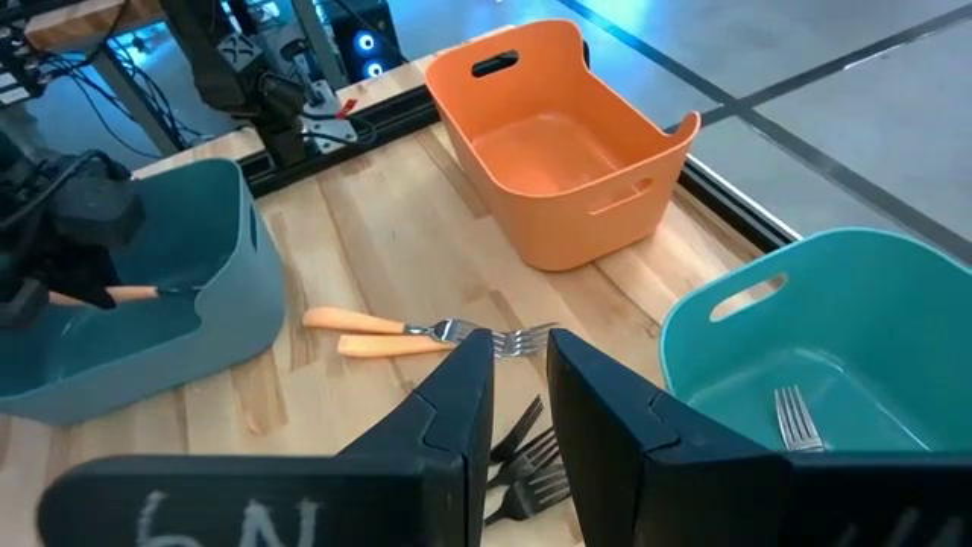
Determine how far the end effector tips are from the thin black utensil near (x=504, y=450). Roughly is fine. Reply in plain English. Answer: 11 inches away.
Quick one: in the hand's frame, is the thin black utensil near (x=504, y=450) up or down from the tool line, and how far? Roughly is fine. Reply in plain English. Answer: The gripper's vertical error to the thin black utensil near (x=504, y=450), expressed in its own frame, is 8 inches down.
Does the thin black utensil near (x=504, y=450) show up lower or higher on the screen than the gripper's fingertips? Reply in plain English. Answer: In the photo, the thin black utensil near (x=504, y=450) appears lower than the gripper's fingertips.
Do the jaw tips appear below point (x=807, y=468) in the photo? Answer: No.
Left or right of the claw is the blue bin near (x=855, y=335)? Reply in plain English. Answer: From what I can see, right.
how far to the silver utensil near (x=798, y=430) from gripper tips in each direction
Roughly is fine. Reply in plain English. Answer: 8 inches to the right, 7 inches down and 7 inches forward in the gripper frame.
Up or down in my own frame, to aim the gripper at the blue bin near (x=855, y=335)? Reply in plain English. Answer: To aim directly at the blue bin near (x=855, y=335), the end effector must shift, in its own frame, down.
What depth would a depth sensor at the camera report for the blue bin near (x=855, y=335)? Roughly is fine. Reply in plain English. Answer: That's 14 inches.
